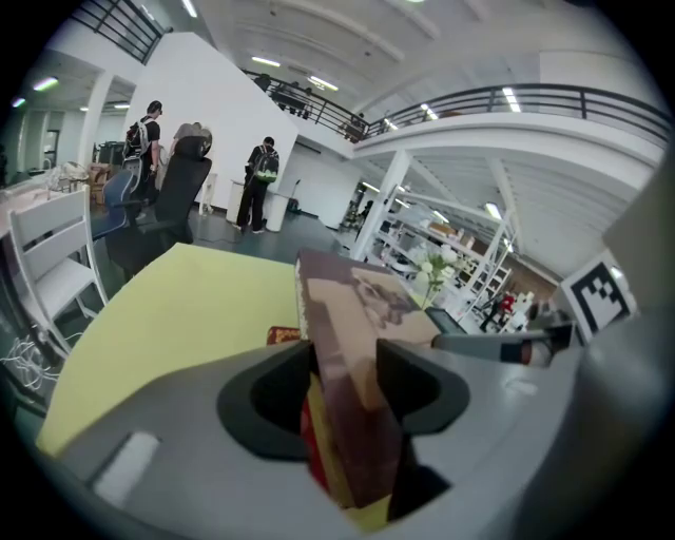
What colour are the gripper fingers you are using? Black
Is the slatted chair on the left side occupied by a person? No, nobody is sitting on that chair.
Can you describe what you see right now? A gripper is at a book above a table with a yellow surface, in a large white room with chairs, shelving, an upper railing and a few people standing in the background.
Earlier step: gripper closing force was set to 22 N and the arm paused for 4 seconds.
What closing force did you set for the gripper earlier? 22 N
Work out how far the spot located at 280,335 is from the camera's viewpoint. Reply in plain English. Maybe 0.25 m.
